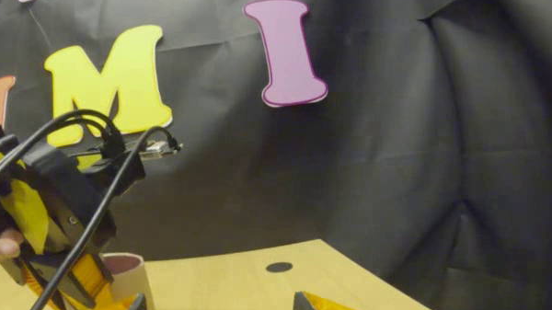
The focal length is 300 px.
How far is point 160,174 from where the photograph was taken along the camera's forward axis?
2.086ft

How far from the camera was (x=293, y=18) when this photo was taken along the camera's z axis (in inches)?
24.36

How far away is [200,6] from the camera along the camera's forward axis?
66.8 cm

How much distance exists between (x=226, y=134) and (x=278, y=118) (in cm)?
12.1

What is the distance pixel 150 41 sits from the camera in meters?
0.644

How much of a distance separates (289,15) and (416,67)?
1.097ft

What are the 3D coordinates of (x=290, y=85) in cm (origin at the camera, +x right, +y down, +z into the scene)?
(3.5, -17.2, 62.8)

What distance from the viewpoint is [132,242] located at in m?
0.638

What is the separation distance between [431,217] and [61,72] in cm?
106.5

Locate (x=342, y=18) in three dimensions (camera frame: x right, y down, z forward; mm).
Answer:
(181, -382, 653)

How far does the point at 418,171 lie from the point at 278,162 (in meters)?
0.340

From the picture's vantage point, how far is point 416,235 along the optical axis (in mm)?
656

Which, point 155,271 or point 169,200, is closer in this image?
point 155,271

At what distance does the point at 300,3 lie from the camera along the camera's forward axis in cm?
62.3

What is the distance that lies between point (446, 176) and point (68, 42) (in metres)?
1.083

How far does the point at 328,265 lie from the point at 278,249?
0.171 m

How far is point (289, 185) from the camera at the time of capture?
2.218 feet

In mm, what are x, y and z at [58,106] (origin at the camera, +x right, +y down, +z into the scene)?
(-568, -157, 616)

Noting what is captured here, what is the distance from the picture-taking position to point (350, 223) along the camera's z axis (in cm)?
68.1
